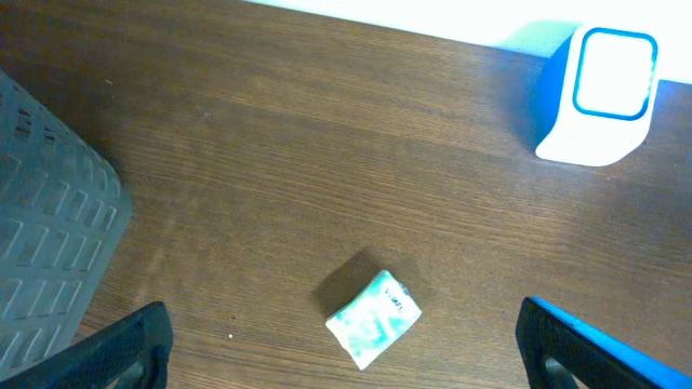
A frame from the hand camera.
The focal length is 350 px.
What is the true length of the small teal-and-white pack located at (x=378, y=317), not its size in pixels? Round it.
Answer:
3 in
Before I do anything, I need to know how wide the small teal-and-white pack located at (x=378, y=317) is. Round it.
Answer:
2 in
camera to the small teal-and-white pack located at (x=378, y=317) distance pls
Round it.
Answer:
13 in
